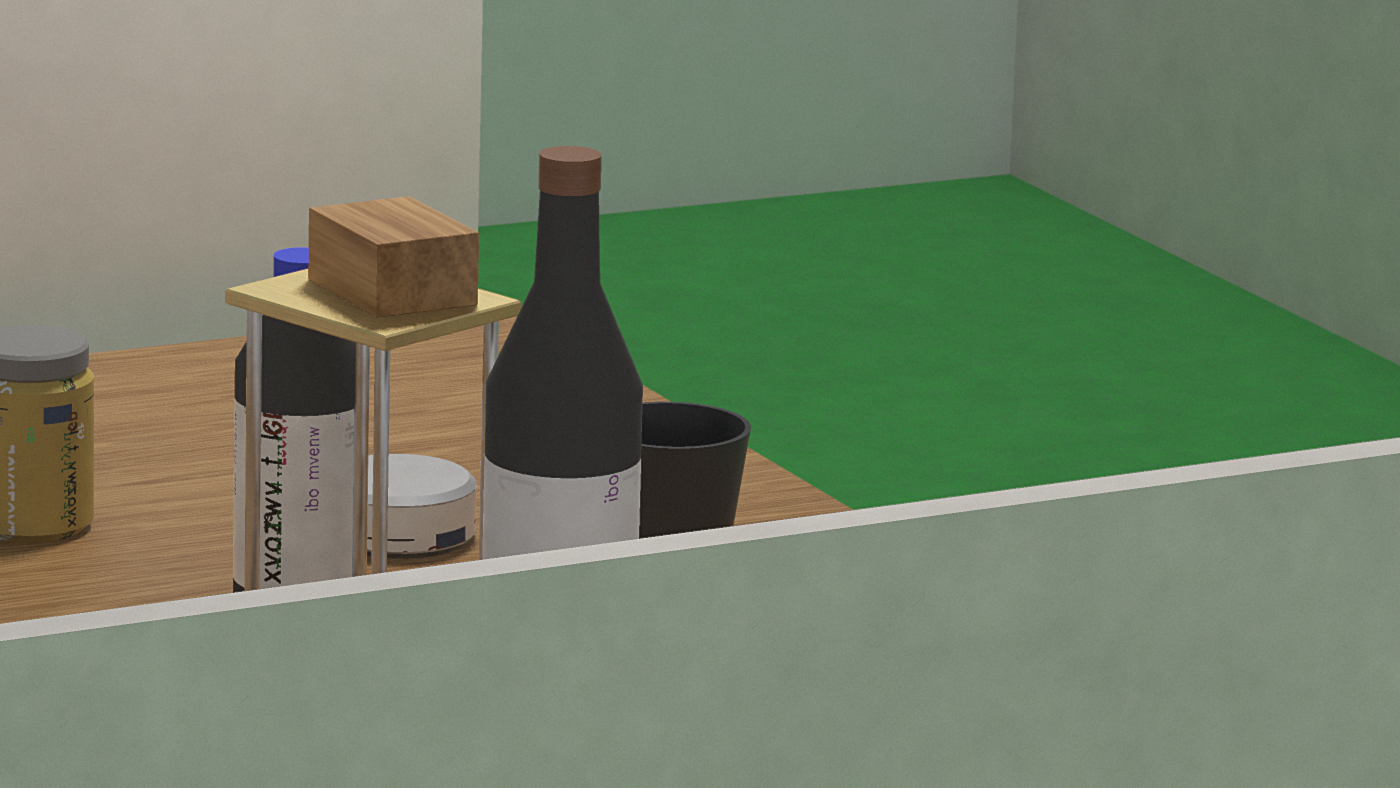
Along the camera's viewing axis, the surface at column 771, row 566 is 8.4 ft out.
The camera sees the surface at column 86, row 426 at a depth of 10.4 ft.
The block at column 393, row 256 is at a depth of 9.5 ft.
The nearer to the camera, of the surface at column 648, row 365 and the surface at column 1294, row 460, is the surface at column 1294, row 460.
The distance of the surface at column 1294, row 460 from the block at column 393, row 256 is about 1.6 ft.
